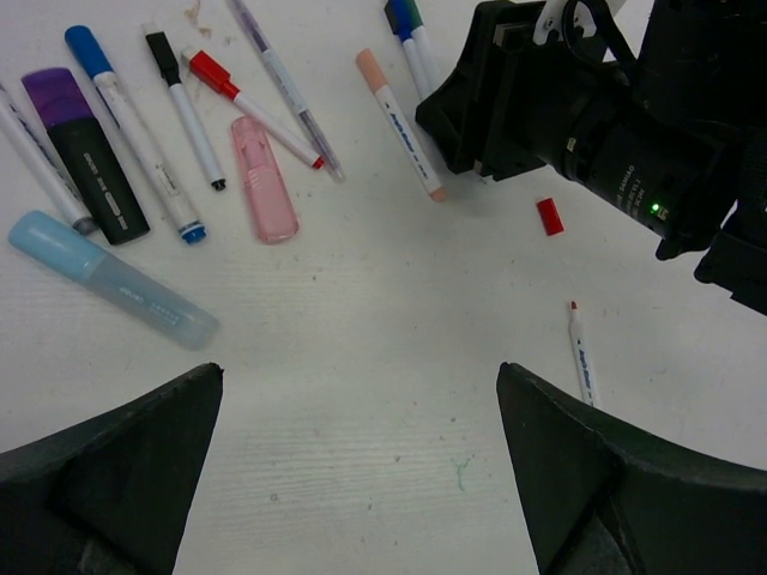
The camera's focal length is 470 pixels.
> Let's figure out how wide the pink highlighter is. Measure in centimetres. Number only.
2.4
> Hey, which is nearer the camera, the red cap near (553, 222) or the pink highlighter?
pink highlighter
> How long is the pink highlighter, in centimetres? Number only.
8.7
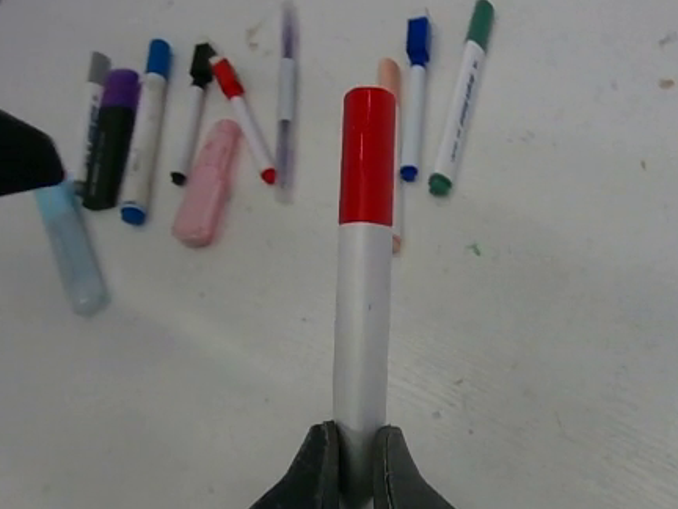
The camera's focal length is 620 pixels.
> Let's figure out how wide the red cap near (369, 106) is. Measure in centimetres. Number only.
1.1
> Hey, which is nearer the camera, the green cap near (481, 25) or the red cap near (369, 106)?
red cap
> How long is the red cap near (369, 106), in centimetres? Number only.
3.0
